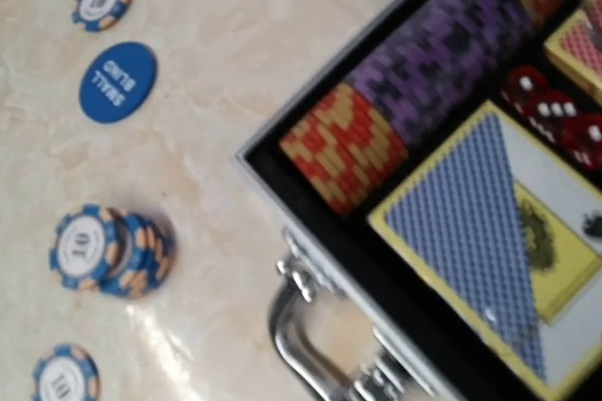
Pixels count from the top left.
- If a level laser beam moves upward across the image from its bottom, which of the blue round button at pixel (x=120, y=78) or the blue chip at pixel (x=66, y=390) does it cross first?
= the blue chip
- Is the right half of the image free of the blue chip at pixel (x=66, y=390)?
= yes
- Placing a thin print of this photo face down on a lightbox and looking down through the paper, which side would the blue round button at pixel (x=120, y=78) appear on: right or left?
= right
